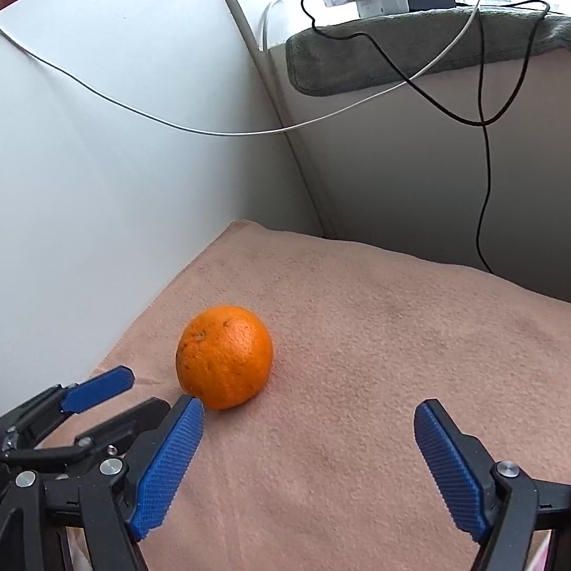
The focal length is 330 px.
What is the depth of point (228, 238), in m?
0.367
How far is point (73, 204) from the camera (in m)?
0.228
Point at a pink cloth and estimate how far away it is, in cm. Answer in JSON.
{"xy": [307, 543], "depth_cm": 15.0}
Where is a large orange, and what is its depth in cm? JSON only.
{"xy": [225, 352], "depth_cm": 19.7}
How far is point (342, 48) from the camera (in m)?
0.255
